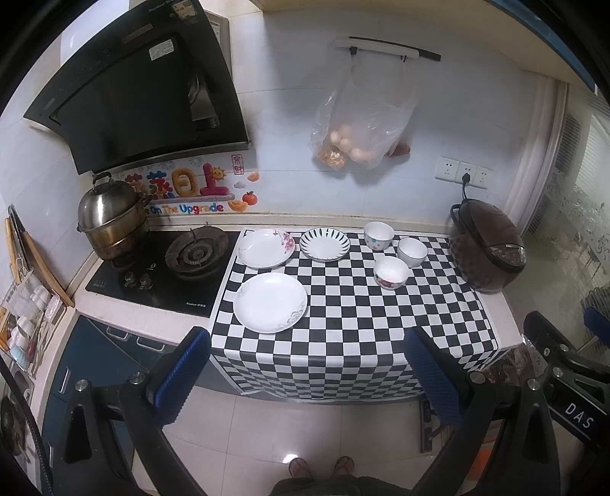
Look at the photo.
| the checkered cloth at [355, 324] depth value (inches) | 23.8 |
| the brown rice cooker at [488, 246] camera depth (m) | 0.540 |
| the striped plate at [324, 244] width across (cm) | 18.1 |
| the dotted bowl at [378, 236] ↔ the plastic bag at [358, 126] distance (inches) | 15.3 |
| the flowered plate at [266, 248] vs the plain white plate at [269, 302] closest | plain white plate |
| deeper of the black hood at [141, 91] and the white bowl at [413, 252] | white bowl |
